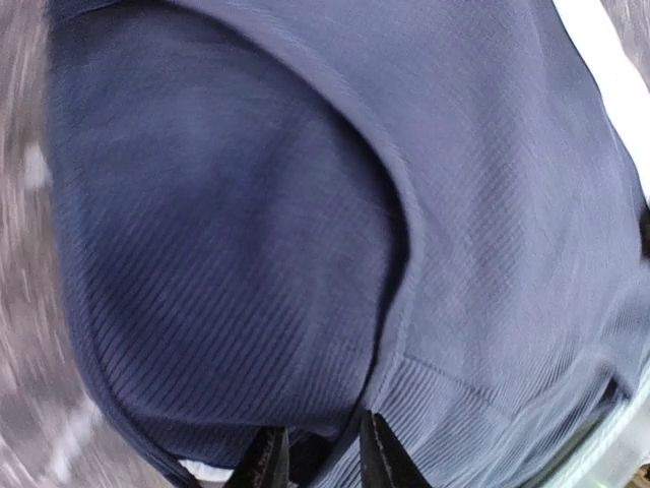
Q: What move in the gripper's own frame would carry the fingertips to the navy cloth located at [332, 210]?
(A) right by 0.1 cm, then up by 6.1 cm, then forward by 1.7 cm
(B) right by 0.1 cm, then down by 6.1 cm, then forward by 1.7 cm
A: A
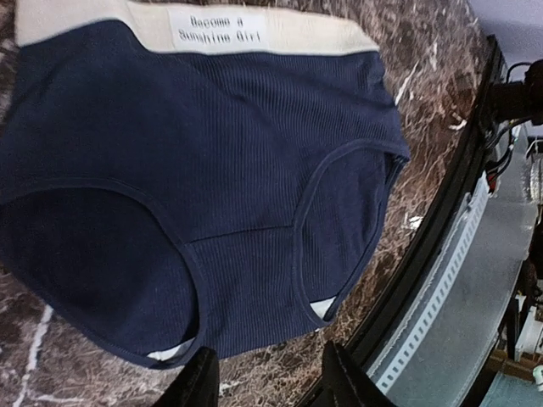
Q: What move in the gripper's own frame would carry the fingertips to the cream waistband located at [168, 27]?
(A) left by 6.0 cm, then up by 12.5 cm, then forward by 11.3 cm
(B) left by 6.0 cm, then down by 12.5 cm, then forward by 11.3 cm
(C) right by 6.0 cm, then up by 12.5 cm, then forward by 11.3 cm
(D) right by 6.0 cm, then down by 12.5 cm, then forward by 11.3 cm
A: A
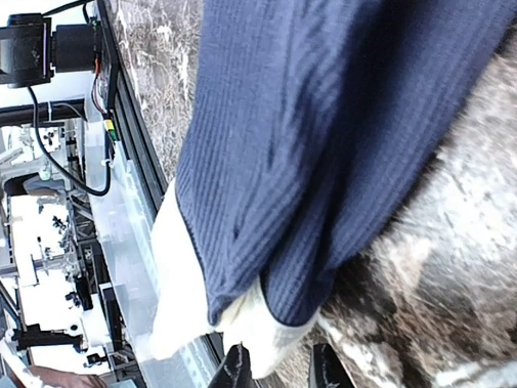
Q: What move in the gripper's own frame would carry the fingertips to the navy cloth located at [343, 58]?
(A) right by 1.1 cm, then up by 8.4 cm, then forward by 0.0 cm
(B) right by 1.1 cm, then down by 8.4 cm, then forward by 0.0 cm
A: A
